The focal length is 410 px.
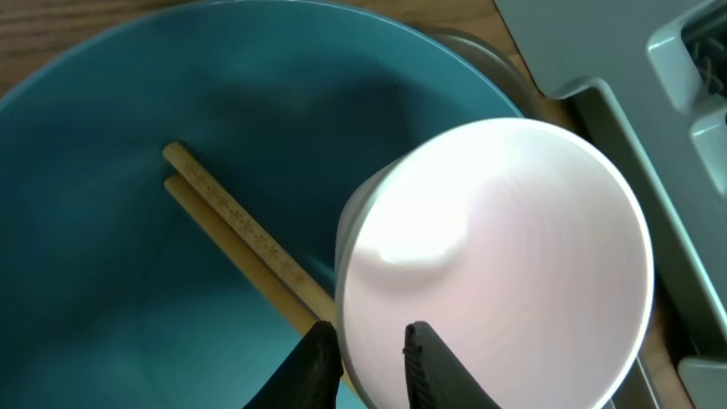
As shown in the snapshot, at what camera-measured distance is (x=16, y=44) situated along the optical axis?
15.4cm

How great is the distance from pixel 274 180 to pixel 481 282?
9.0 centimetres

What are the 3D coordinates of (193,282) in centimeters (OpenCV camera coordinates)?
(-6.4, 2.9, 15.2)

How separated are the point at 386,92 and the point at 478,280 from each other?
0.08m

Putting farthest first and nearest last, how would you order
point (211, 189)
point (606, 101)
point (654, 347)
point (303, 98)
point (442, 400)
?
point (654, 347) > point (606, 101) > point (303, 98) > point (211, 189) > point (442, 400)

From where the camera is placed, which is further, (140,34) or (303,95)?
(303,95)

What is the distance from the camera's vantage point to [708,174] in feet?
0.54

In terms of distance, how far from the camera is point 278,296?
13.1cm

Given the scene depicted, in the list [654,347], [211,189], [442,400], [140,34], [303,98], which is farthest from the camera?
[654,347]

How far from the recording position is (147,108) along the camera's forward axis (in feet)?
0.45

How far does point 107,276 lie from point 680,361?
27.0cm

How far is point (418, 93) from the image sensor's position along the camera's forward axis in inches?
6.25

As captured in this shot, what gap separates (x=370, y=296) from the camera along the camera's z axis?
0.13 m

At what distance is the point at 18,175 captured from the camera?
4.45 inches

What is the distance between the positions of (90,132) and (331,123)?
8.5cm

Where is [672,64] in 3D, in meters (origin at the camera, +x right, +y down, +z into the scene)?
(0.128, -0.058, 0.164)

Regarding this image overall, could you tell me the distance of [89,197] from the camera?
0.13 metres

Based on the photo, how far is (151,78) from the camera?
131mm

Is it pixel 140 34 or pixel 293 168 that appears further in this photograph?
pixel 293 168

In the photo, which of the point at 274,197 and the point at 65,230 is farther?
the point at 274,197

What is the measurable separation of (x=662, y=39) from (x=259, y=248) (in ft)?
0.59

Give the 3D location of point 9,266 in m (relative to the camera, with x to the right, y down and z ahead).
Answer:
(-0.101, 0.018, 0.115)

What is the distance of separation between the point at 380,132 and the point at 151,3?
11.3cm
